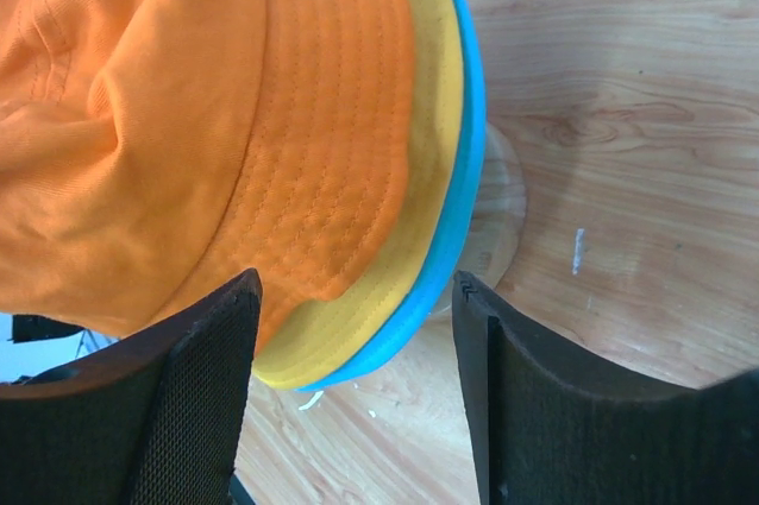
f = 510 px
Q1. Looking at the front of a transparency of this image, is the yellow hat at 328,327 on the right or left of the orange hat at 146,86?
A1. right

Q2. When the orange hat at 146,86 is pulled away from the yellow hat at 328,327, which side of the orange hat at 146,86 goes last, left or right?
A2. right

